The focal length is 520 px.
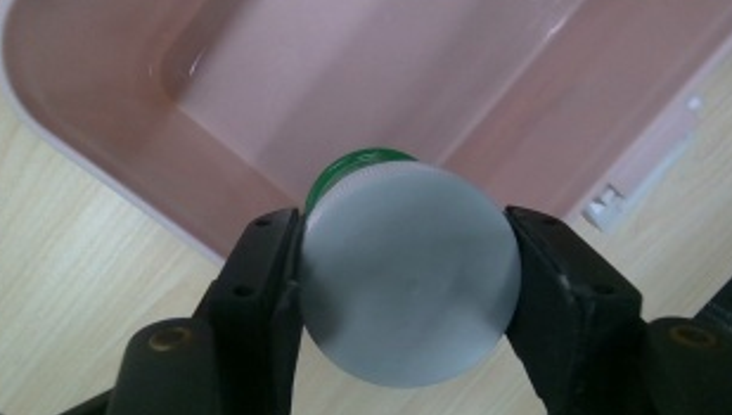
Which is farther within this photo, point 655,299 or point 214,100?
point 655,299

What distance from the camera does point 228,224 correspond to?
0.173 meters

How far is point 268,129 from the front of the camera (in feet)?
0.862

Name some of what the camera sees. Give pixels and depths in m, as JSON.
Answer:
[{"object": "jar", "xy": [403, 273], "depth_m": 0.091}]

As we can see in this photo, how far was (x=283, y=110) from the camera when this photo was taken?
26.2 cm

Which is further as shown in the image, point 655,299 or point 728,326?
point 728,326

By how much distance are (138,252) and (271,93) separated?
0.110 meters

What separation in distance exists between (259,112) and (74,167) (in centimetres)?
9.7

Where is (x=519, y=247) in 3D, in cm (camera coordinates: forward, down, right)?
(9.4, 0.7, 2.8)

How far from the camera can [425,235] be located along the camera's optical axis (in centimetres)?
9.1

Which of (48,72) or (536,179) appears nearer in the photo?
(48,72)

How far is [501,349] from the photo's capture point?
311 mm

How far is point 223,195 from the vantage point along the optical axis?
19.9cm

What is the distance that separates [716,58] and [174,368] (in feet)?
0.558

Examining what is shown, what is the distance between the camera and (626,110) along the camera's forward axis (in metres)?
0.174

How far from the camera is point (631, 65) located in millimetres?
191

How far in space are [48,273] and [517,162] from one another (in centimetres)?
24.2

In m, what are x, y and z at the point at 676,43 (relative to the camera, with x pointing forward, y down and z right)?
(0.176, -0.055, 0.105)
